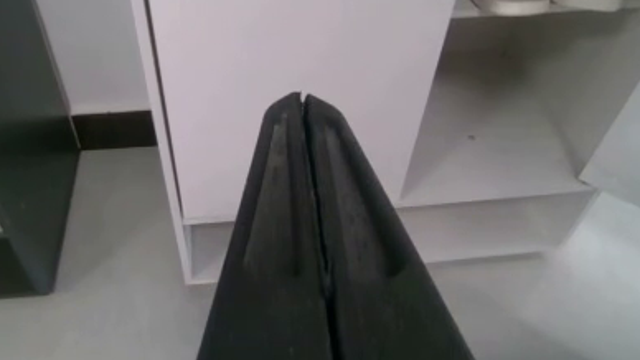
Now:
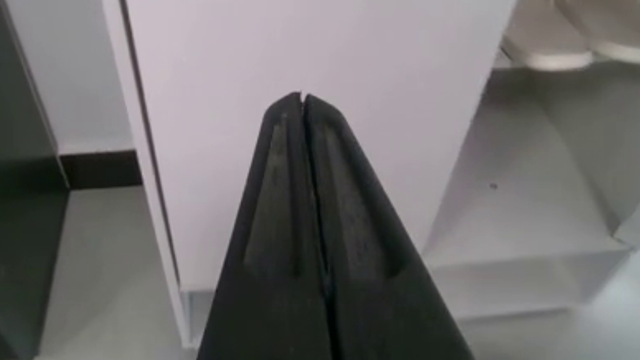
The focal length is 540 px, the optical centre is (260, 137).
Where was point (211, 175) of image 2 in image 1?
[212, 107]
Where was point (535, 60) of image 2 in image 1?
[498, 7]
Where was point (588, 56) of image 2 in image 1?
[545, 3]
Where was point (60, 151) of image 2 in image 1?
[72, 111]
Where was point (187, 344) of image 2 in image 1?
[189, 281]
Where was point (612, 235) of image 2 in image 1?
[577, 177]
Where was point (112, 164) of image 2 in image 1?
[122, 123]
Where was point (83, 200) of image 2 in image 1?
[92, 160]
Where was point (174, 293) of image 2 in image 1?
[178, 226]
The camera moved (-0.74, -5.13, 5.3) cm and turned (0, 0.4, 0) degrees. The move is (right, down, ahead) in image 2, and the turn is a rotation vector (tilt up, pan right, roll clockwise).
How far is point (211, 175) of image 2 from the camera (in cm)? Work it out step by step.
Same point in image 1: (212, 107)
Lens distortion: small
With the camera's turn undone = (212, 107) rotated by (0, -0.4, 0) degrees = (208, 107)
Parallax in y = 107 - 175 = -68 px
Pixels from centre = 107 - 137 = -30 px
Depth = (focal length · move down - pixels from centre · move ahead) / parallax = (540 · (-5.13) - (-30) · 5.3) / (-68) = (-2770.2 - (-159)) / (-68) = -2611.2 / (-68) = 38.4 cm
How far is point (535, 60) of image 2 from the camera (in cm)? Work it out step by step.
Same point in image 1: (498, 7)
Lens distortion: small
With the camera's turn undone = (498, 7) rotated by (0, -0.4, 0) degrees = (494, 7)
Parallax in y = 7 - 60 = -53 px
Pixels from centre = 7 - 137 = -130 px
Depth = (focal length · move down - pixels from centre · move ahead) / parallax = (540 · (-5.13) - (-130) · 5.3) / (-53) = (-2770.2 - (-689)) / (-53) = -2081.2 / (-53) = 39.3 cm
